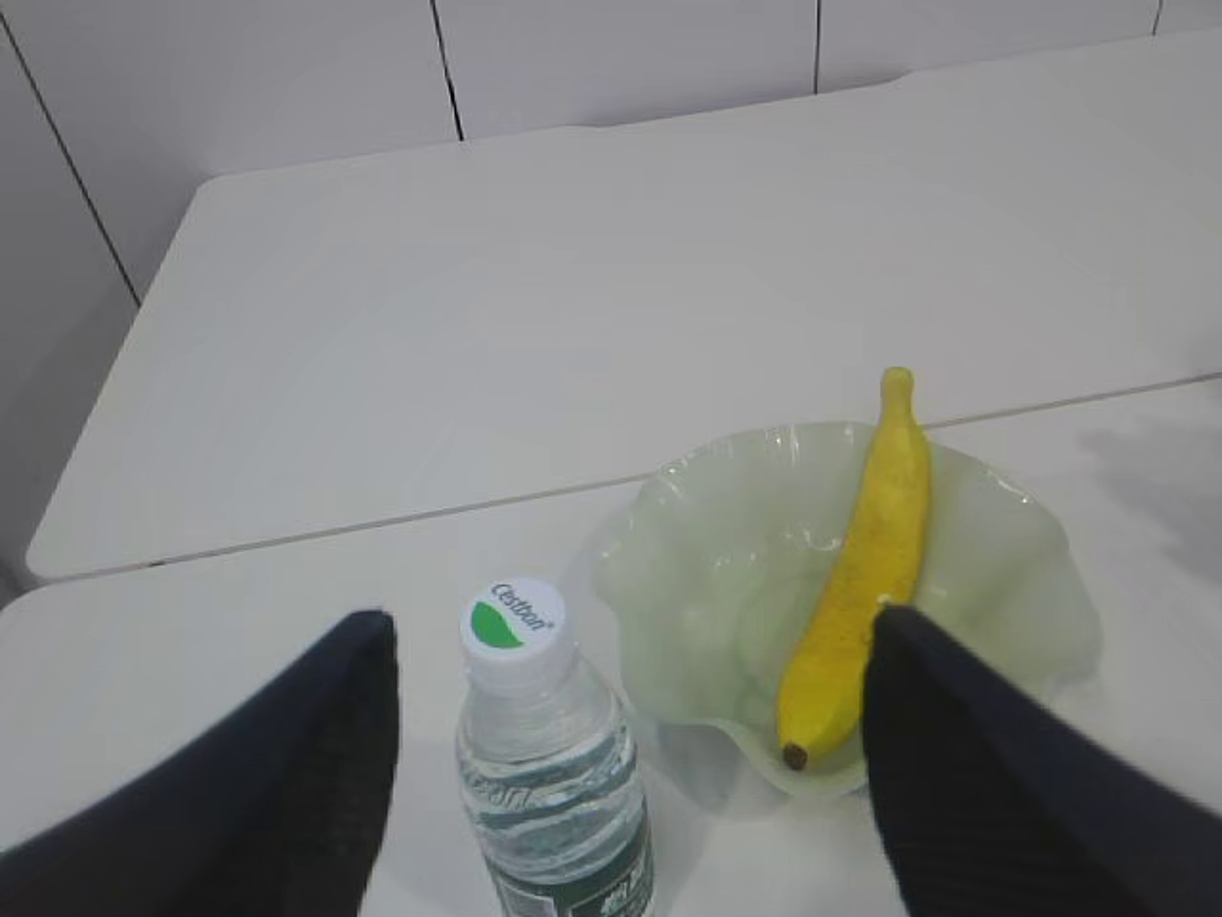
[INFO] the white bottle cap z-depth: 0.252 m
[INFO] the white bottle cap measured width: 0.029 m
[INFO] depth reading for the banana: 0.447 m
